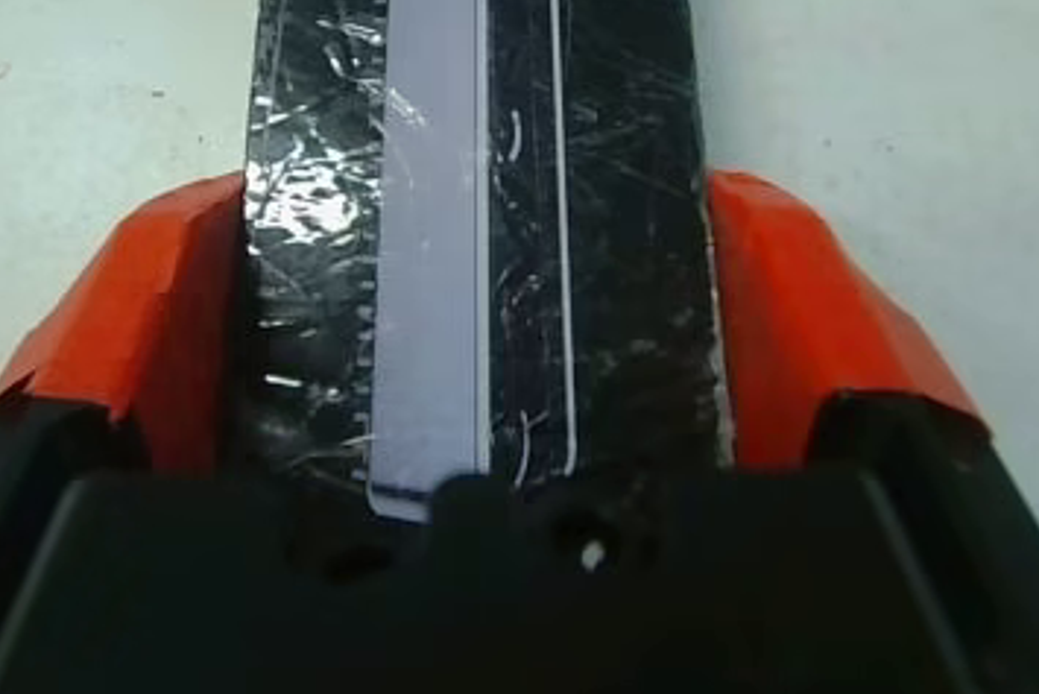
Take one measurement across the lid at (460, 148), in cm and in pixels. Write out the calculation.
Physical span ≈ 6.2 cm
Edges: (251, 156), (701, 139)
Span in pixels = √((701 - 251)² + (156 - 139)²) = 450 px
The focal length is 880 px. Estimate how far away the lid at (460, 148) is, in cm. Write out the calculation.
Distance = focal length · physical span / span in pixels = 880 · 6.2 / 450 = 12.1 cm
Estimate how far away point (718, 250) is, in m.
0.113
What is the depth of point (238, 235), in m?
0.118
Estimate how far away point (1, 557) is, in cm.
6.8
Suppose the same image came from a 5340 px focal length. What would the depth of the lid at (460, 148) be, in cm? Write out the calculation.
Distance = focal length · physical span / span in pixels = 5340 · 6.2 / 450 = 73.6 cm
